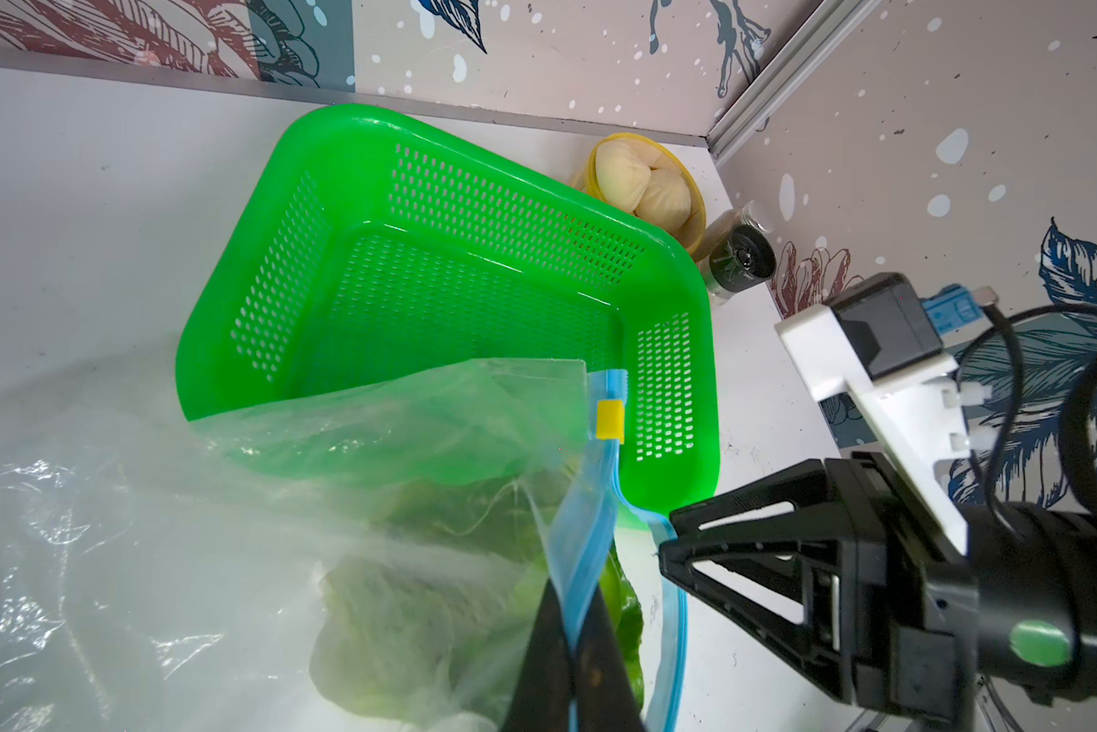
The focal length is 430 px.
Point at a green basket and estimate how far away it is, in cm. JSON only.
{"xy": [326, 128], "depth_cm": 31.3}
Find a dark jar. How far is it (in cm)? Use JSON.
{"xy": [743, 261], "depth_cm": 43.8}
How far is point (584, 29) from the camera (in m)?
0.52
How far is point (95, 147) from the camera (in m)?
0.33
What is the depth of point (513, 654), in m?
0.23
